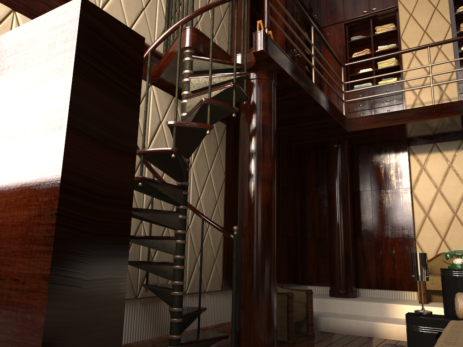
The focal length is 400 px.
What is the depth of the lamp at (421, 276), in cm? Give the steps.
Edge pixels: (418, 252), (423, 315)
True size ≈ 41.1 cm
Apparent size = √((423 - 418)² + (315 - 252)²) = 63 px
Depth = focal length × true size / apparent size = 400 × 41.1 / 63 = 261.0 cm
